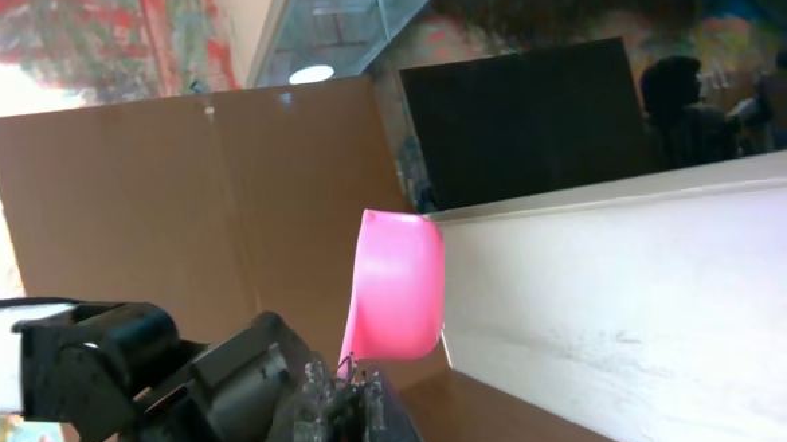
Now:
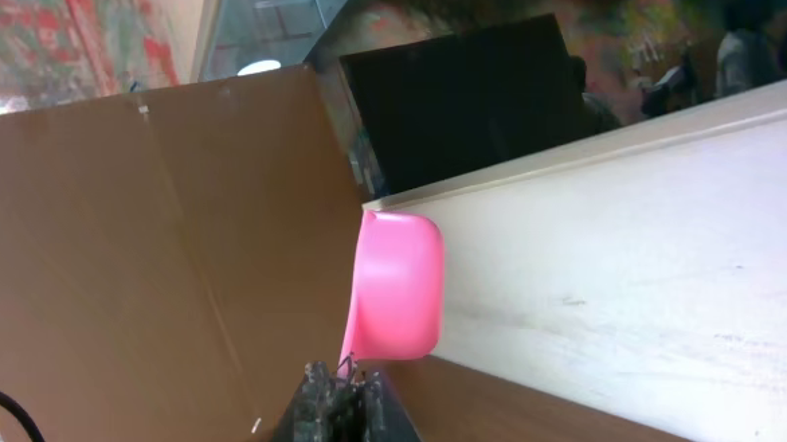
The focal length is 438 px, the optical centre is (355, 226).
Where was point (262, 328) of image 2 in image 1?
[302, 331]
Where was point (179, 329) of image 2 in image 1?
[223, 324]
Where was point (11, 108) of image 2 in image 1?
[82, 98]
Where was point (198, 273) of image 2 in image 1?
[245, 271]
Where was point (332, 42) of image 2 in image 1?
[390, 53]
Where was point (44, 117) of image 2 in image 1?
[120, 111]
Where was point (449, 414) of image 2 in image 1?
[483, 439]
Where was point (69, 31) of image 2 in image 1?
[140, 29]
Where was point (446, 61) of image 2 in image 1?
[505, 80]
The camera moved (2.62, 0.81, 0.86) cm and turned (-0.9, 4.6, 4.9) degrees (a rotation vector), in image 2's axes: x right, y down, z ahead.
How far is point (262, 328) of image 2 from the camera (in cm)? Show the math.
In image 1: (302, 331)
Lens distortion: small
Corrected for the turn = (302, 331) rotated by (0.9, -4.6, -4.9) degrees = (275, 331)
Parallax in x = 275 − 262 = 13 px
Pixels from centre = 275 − 355 = -80 px
Depth = (focal length × move right − pixels from centre × move ahead) ÷ parallax = (438 × 2.62 − (-80) × 0.86) ÷ 13 = (1147.56 − (-68.8)) ÷ 13 = 1216.36 ÷ 13 = 93.6 cm
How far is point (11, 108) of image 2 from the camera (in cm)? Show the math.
In image 1: (82, 98)
Lens distortion: small
Corrected for the turn = (82, 98) rotated by (0.9, -4.6, -4.9) degrees = (18, 110)
Parallax in x = 18 − 11 = 7 px, too small to triangulate
Depth ≈ 195.4 cm
